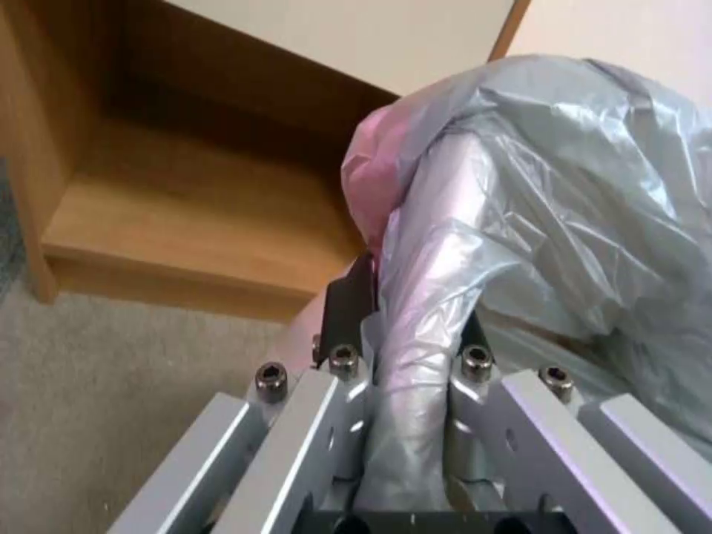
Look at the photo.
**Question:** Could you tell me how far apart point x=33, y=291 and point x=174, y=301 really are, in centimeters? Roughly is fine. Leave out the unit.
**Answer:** 14

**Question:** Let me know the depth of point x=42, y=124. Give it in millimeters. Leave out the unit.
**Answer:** 326

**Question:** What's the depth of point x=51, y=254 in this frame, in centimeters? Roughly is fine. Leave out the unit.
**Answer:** 36

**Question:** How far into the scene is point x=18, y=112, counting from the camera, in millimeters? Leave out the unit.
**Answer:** 290

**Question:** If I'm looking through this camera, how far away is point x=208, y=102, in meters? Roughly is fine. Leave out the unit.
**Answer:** 0.60

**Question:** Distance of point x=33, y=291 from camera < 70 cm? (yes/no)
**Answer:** Yes.

